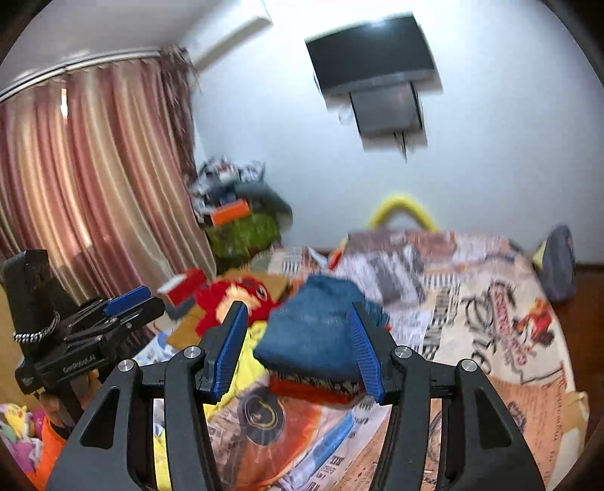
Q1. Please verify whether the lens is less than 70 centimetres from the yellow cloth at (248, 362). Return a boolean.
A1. true

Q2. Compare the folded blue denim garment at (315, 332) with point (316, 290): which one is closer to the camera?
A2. the folded blue denim garment at (315, 332)

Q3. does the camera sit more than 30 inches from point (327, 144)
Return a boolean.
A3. true

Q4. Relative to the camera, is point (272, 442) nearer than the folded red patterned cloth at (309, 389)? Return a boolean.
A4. true

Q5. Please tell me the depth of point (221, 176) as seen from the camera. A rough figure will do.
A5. approx. 165 centimetres

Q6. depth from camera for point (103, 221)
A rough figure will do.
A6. approx. 121 centimetres

